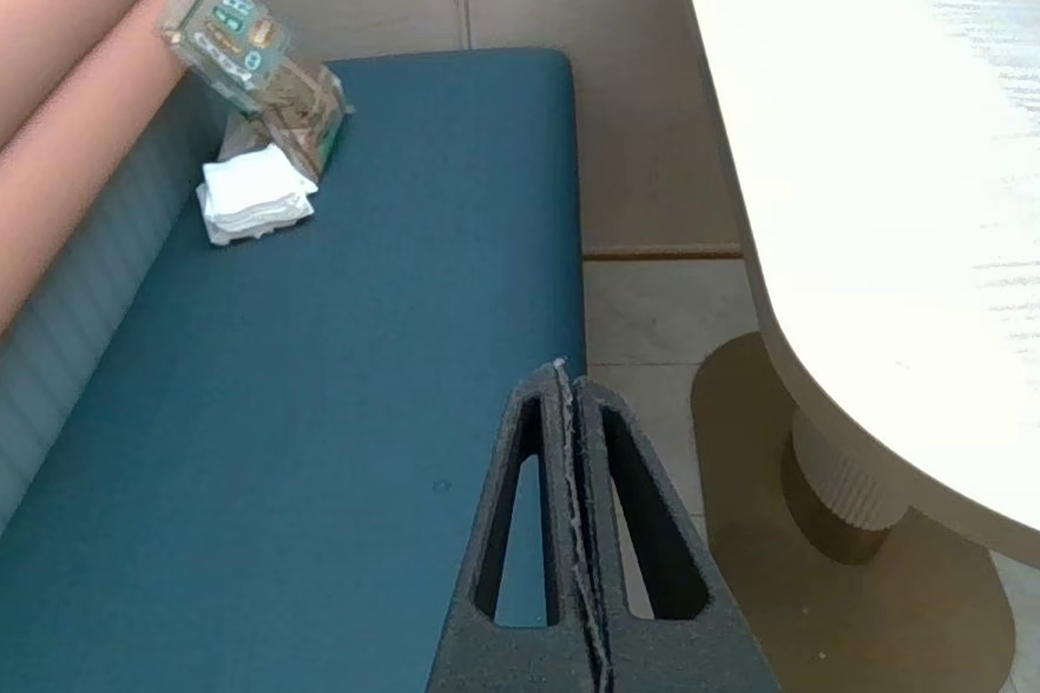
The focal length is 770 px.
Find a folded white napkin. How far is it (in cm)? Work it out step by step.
Position in the image: (254, 197)
Edges: (202, 209), (308, 178)
Apparent size = √((308 − 202)² + (209 − 178)²) = 110 px
Physical size ≈ 14.6 cm
Distance = focal length × physical size / apparent size = 770 × 14.6 / 110 = 102.2 cm
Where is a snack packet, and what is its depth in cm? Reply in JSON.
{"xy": [254, 64], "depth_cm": 97.4}
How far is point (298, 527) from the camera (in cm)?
66.5
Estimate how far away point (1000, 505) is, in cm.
29.3
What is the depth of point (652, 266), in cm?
163.4
